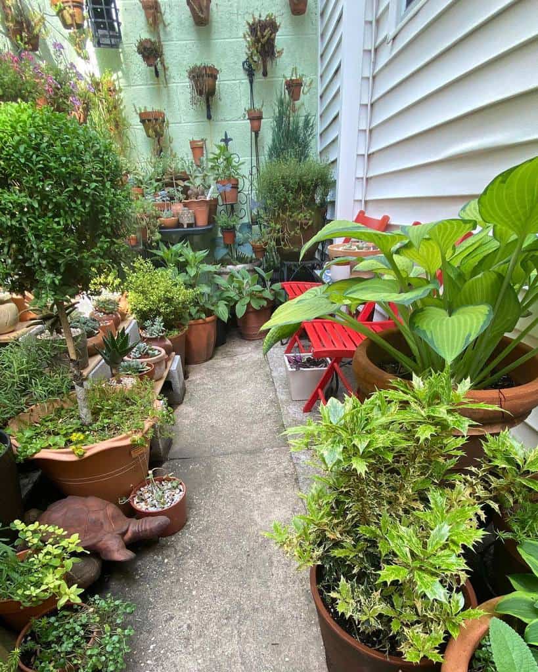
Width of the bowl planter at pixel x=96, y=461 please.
39.4 cm.
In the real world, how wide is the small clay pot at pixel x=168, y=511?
16.7 cm.
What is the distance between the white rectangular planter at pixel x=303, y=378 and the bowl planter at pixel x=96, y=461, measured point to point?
85.2 cm.
